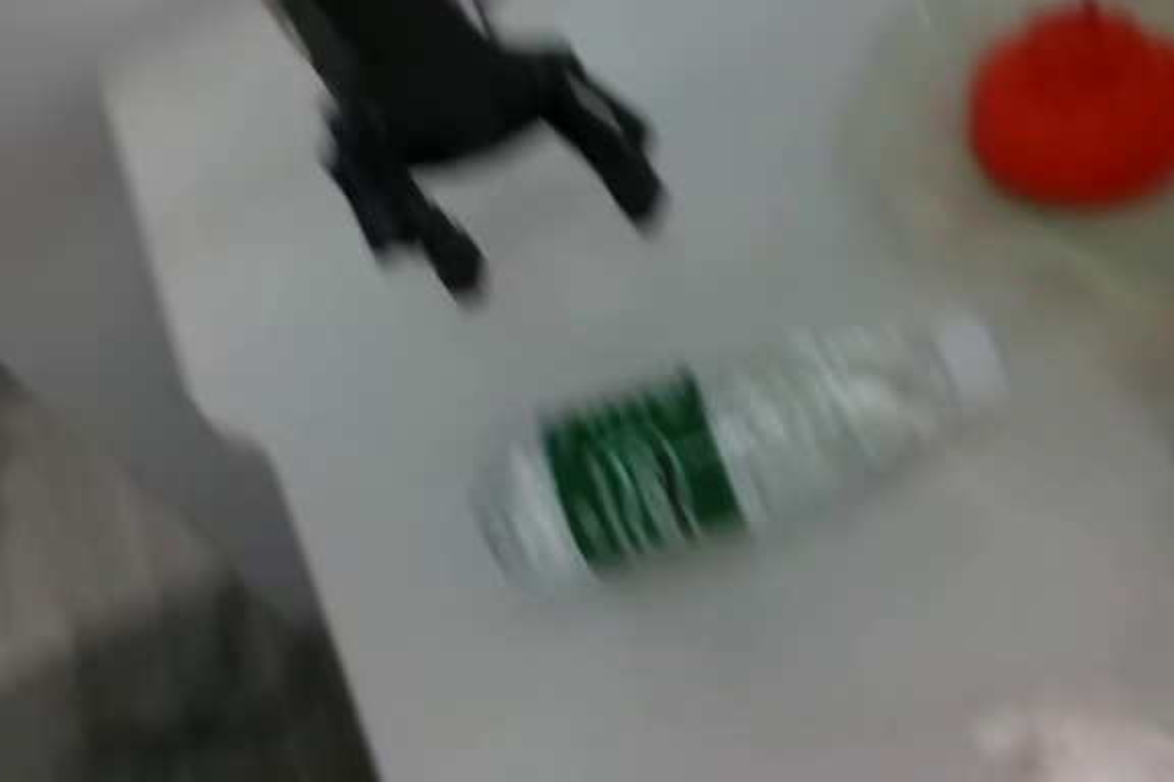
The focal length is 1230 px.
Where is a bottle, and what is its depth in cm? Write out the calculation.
Location: (626, 477)
Opposite edges: (482, 524), (1001, 366)
Size in pixels = sqrt((1001 - 482)^2 + (524 - 366)^2) = 543 px
True size ≈ 18.4 cm
Depth = focal length * true size / size in pixels = 1230 * 18.4 / 543 = 41.7 cm
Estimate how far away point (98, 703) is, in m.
1.366
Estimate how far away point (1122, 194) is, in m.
0.473
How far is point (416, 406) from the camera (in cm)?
52.8
